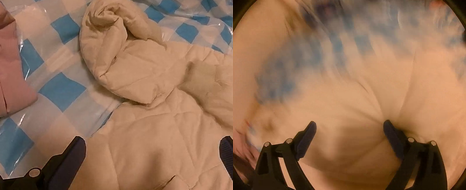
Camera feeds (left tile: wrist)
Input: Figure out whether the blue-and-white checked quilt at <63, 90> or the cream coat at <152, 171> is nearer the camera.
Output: The cream coat, it seems.
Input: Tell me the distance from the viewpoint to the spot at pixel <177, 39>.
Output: Approximately 0.383 meters.
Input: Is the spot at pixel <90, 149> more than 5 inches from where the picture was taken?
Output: yep
